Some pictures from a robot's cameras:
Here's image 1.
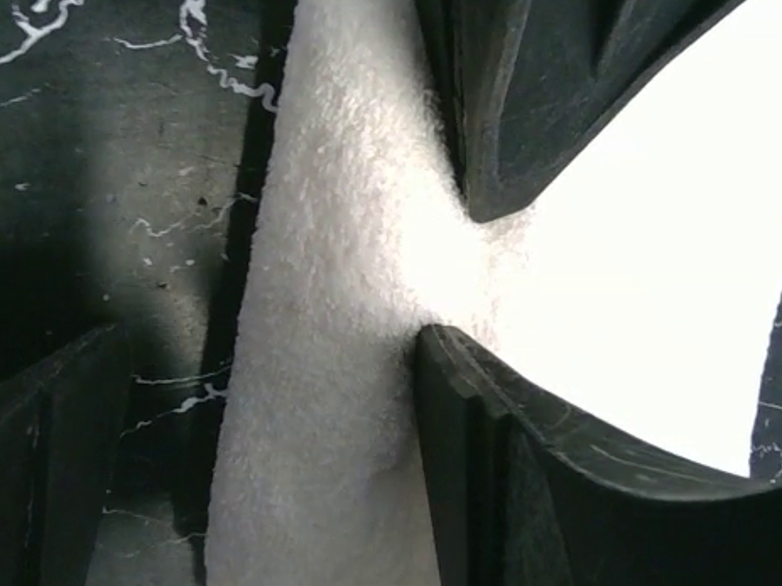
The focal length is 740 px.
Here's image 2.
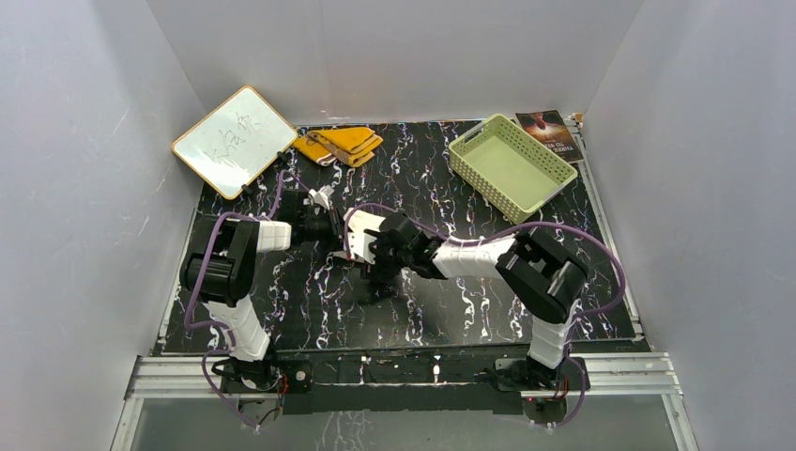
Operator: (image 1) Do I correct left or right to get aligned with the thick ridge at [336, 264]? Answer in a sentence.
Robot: That's right.
